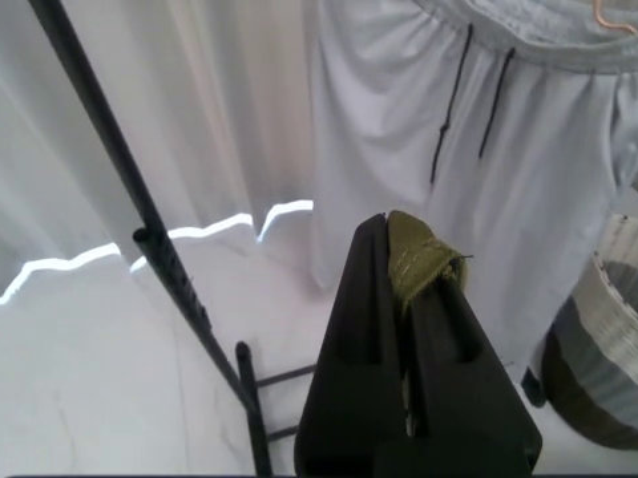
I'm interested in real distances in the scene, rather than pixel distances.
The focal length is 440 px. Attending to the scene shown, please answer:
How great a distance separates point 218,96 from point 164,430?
33.44 inches

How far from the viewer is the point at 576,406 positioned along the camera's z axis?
0.991 m

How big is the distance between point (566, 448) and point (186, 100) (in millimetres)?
1298

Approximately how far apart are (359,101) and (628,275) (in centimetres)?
87.3

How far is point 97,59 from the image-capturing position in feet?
3.275

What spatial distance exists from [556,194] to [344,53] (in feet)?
0.996

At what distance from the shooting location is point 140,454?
1.076m

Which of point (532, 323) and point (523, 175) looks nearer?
point (523, 175)

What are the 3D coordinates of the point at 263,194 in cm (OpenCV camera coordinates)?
(-17.6, -14.5, 143.5)

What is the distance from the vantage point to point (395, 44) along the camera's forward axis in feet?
1.616

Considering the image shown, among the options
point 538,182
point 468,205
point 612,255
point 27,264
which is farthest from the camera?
point 27,264

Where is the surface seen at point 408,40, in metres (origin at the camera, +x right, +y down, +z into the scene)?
(0.101, -0.223, 0.479)

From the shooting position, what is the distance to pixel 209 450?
42.26 inches

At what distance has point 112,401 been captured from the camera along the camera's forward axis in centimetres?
116.0

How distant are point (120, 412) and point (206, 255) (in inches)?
20.07

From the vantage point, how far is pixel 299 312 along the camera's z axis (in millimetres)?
1295

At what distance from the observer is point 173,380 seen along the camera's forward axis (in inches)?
46.74

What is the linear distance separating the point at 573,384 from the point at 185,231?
1.215m

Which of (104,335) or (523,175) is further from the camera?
(104,335)

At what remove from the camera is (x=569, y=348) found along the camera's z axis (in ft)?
3.139

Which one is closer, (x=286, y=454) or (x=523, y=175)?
(x=523, y=175)

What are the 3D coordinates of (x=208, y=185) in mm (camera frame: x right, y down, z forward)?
(-337, -165, 1362)

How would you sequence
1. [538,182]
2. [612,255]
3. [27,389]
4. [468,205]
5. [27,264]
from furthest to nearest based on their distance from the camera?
[27,264] > [27,389] > [612,255] > [468,205] > [538,182]
